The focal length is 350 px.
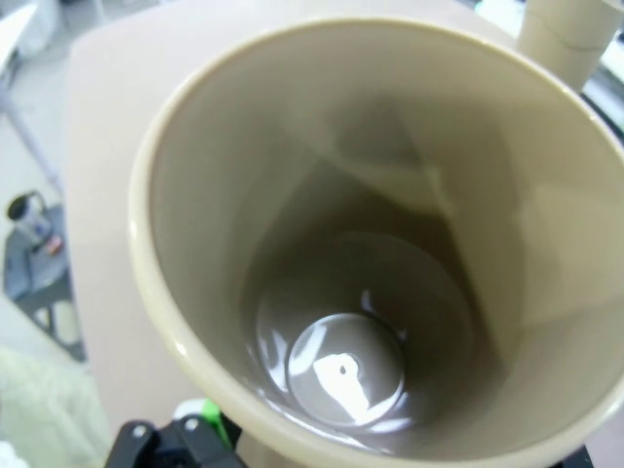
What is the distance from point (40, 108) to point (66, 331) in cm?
165.1

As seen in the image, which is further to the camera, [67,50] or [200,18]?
[67,50]

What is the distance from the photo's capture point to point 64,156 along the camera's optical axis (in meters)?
0.259

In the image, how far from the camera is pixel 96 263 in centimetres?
20.6

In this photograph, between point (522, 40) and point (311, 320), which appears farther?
point (522, 40)

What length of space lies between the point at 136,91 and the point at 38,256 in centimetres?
68.3

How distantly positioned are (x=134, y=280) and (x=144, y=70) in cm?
25.0

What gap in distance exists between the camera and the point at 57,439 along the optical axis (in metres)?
0.254

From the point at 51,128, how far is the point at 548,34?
2.222 metres

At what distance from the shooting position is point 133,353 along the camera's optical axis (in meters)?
0.178

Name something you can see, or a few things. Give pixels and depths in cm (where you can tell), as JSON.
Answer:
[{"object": "cup", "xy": [390, 195]}, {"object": "table", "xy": [102, 146], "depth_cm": 26.3}]

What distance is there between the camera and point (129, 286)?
0.199 meters

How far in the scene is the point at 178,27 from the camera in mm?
378

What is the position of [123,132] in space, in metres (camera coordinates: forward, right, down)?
(0.271, -0.162, -0.093)

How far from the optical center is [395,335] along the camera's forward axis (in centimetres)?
16.9

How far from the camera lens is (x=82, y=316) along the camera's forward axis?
187mm

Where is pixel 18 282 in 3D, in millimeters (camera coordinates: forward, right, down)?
(672, -729, 106)

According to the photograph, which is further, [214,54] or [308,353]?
[214,54]
